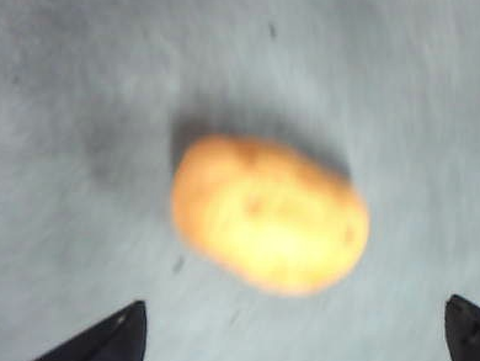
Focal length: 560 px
Please say whether the potato seen at (256, 207) lies to the right of the robot's hand. Answer: No
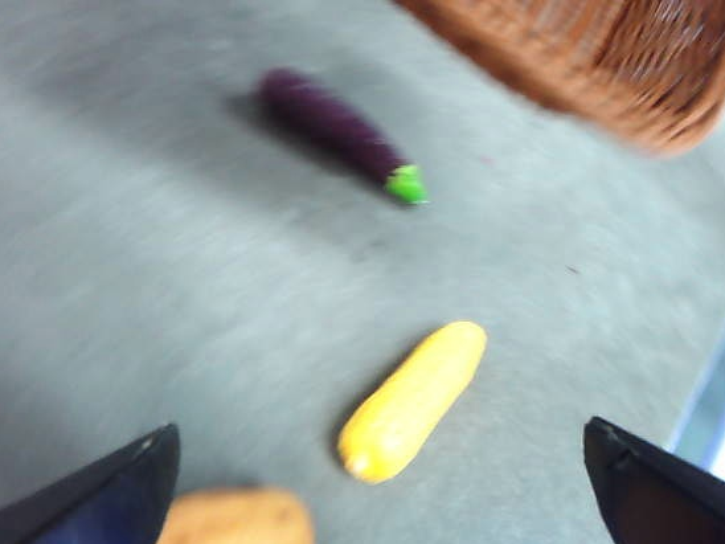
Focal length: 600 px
Please say whether the eggplant seen at (293, 98) lies to the right of the robot's hand. Answer: No
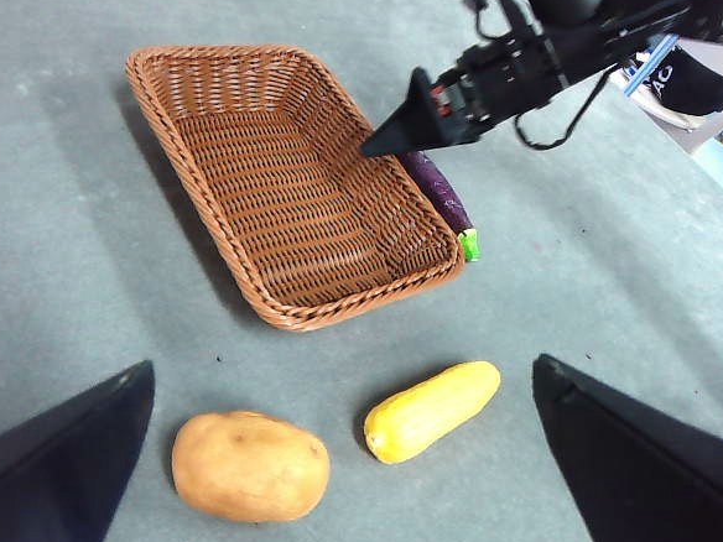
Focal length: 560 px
Please say whether the brown wicker basket seen at (327, 235) lies to the right of the robot's hand. Answer: No
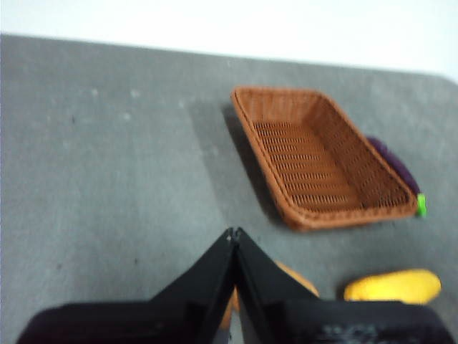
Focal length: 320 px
Please say whether the brown wicker basket seen at (330, 179) lies to the right of the robot's hand. Answer: Yes
